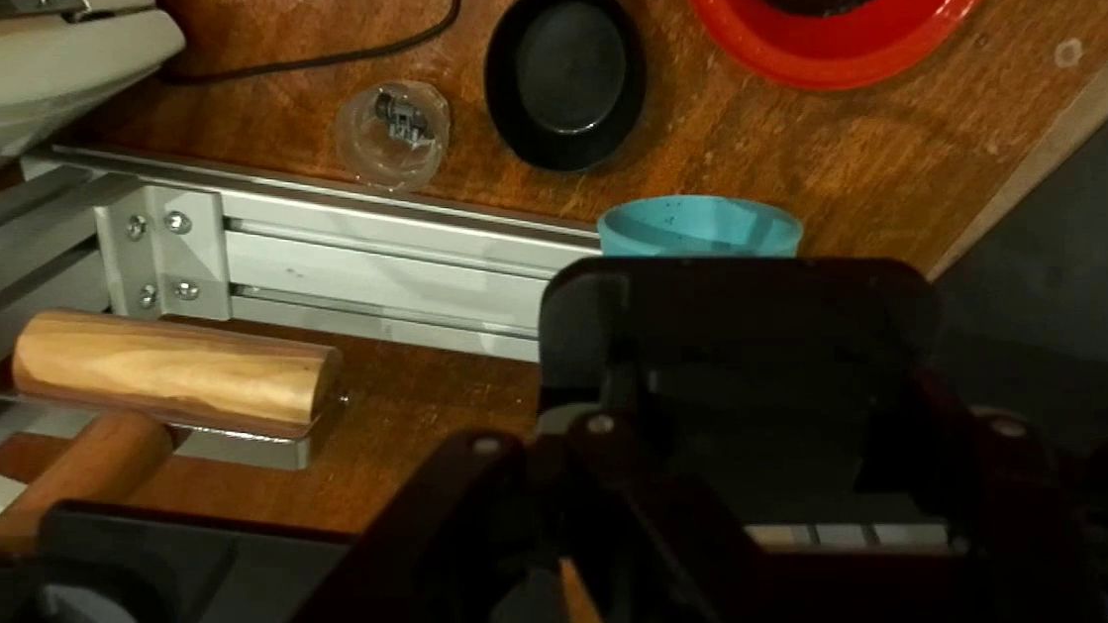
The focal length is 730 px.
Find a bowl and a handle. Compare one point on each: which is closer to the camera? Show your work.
Bowl: pixel (841, 51), depth ≈ 36.7 cm
Handle: pixel (203, 376), depth ≈ 28.7 cm
Depths: 28.7 < 36.7
Closer: handle
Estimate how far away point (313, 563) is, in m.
0.197
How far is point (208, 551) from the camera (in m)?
0.194
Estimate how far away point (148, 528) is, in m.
0.190
